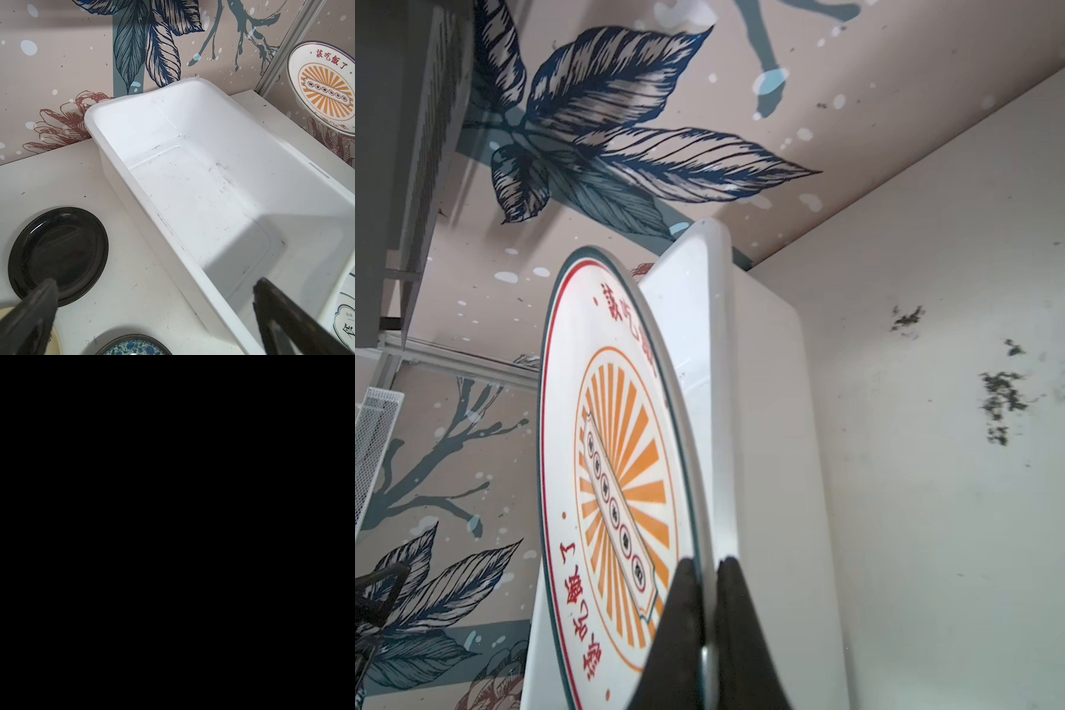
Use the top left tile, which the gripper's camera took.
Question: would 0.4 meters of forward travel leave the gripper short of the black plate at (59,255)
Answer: No.

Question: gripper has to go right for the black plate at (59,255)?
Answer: No.

